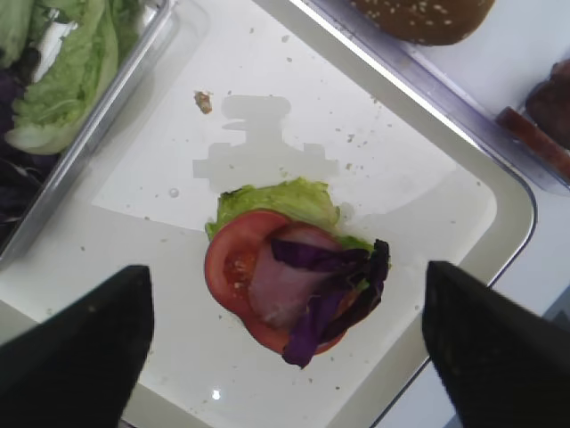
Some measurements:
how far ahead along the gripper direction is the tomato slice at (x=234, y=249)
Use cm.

10.9 cm

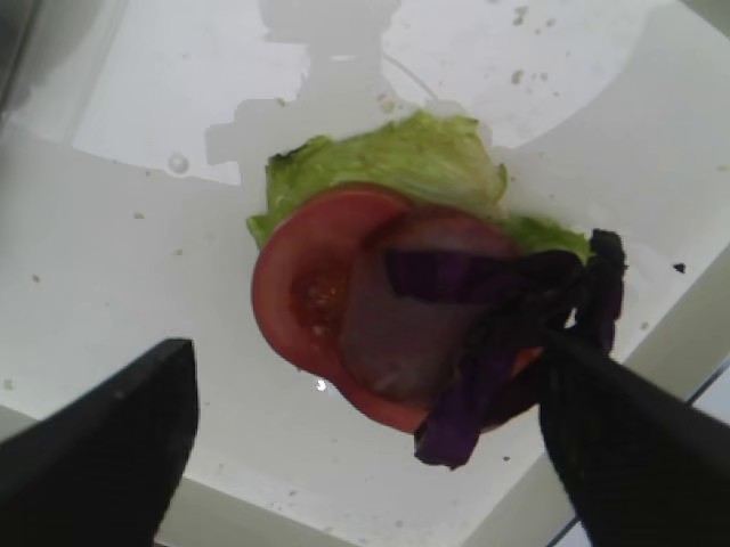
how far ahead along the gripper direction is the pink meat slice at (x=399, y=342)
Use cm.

3.2 cm

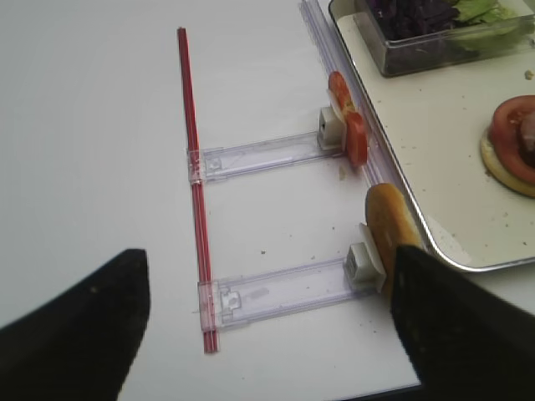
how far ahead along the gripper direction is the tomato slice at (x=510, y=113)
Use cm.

26.8 cm

